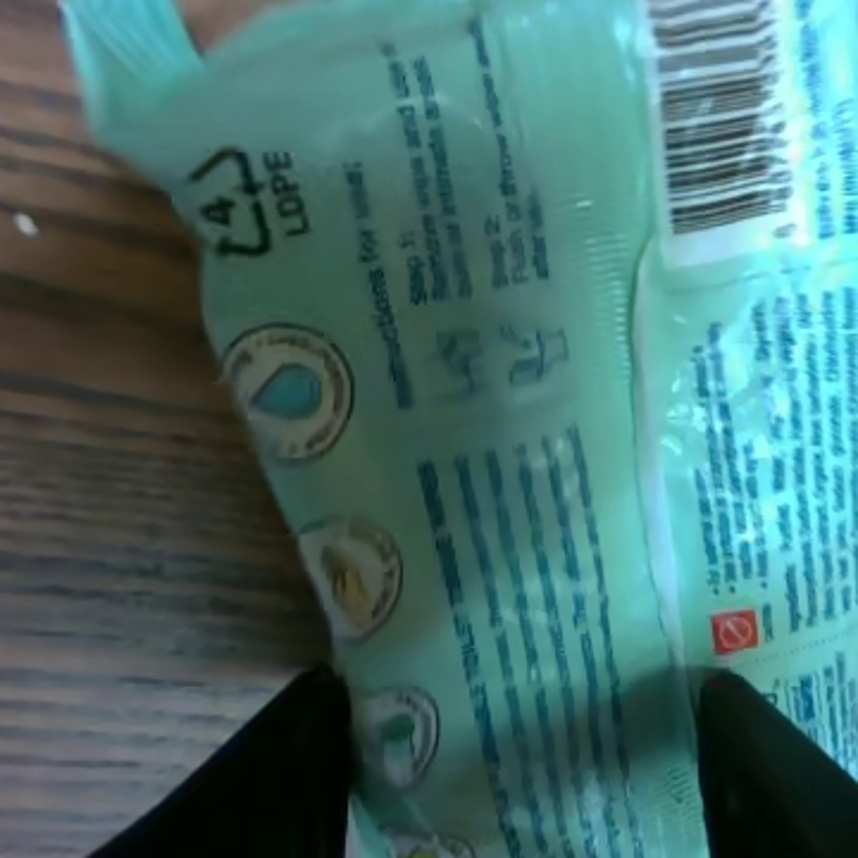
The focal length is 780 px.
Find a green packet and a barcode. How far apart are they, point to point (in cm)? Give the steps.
Green packet: pixel (523, 199), depth ~ 7.7 cm
Barcode: pixel (725, 117), depth ~ 8.0 cm
Offset across the image ~ 2.3 cm
Depth offset = 8.0 - 7.7 = 0.3 cm
Straight-line distance = sqrt(offset across the image**2 + depth offset**2) = sqrt(2.3**2 + 0.3**2) = 2.3 cm
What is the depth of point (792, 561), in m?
0.092
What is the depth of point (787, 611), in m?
0.093
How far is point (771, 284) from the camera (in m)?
0.085
